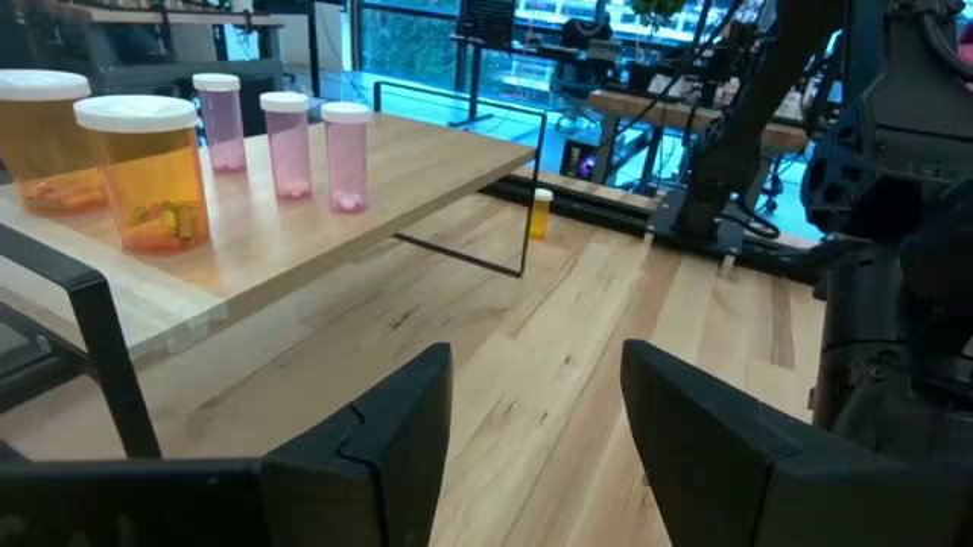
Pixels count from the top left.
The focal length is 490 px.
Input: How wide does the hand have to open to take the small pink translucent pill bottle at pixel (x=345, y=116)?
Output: 2.3cm
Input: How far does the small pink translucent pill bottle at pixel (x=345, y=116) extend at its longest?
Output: 6.4cm
